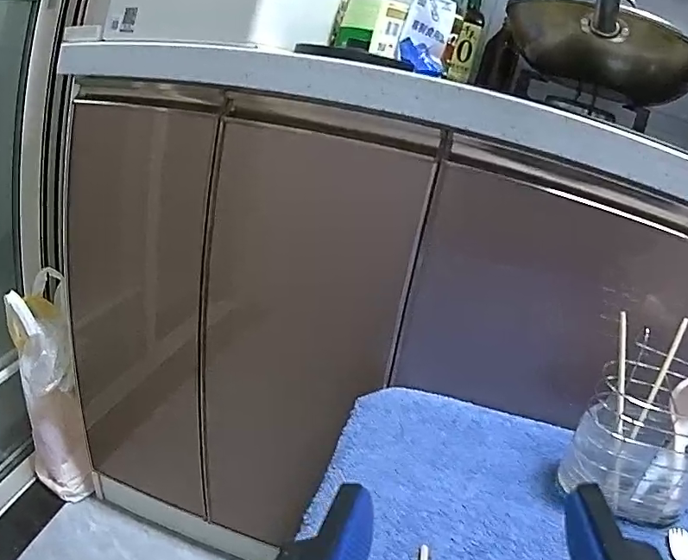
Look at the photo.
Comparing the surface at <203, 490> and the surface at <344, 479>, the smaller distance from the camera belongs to the surface at <344, 479>.
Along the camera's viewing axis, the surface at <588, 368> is 21.0 inches out.
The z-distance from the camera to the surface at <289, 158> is 22.5 inches.
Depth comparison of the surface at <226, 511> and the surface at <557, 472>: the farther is the surface at <226, 511>.
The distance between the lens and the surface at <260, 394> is 26.7 inches.
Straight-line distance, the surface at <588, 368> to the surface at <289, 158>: 15.8 inches.
